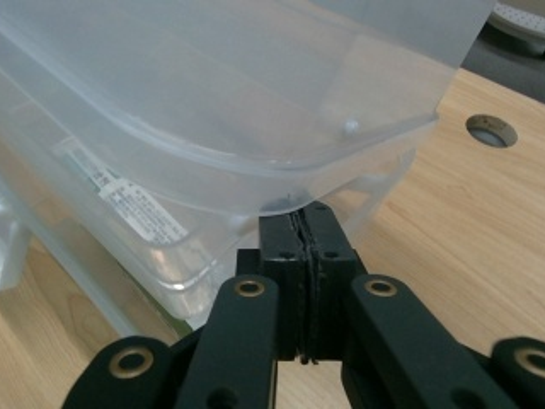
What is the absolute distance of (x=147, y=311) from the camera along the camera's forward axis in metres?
0.249

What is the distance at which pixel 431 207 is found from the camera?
0.317 metres

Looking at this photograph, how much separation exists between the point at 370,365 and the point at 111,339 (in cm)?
21.3

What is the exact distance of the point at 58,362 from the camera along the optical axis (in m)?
0.225

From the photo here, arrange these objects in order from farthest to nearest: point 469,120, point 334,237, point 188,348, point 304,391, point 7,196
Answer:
point 469,120, point 304,391, point 7,196, point 334,237, point 188,348

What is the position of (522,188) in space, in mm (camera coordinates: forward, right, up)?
(337, 223, 14)

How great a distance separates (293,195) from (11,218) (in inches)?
5.96

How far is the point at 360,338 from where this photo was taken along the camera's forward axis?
0.226ft

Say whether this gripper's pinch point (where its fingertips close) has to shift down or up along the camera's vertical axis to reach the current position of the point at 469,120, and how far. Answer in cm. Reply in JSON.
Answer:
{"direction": "up", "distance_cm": 9.4}

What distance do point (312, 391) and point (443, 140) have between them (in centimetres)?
26.9

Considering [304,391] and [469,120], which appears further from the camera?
[469,120]

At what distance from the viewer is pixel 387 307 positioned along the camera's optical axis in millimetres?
67

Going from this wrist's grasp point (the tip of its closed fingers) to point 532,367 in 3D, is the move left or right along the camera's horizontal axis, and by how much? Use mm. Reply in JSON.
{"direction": "right", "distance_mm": 34}

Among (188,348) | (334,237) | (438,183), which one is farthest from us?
(438,183)

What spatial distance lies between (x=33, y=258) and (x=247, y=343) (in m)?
0.271

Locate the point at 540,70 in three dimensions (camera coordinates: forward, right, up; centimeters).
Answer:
(150.6, 107.1, 53.5)

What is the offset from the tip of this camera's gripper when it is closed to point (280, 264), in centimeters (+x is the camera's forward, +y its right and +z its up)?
(-3.1, -0.3, -0.7)

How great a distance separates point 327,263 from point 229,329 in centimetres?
2.8

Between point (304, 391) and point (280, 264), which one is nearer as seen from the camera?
point (280, 264)

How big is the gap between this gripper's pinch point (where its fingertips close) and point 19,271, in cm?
17.4

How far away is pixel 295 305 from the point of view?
82mm

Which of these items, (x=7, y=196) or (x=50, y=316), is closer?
(x=7, y=196)

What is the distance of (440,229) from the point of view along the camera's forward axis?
0.304 m

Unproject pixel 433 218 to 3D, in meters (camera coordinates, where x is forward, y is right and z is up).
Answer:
(0.310, 0.133, -0.012)

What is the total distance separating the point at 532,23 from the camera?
1524 millimetres

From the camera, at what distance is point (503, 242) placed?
0.300m
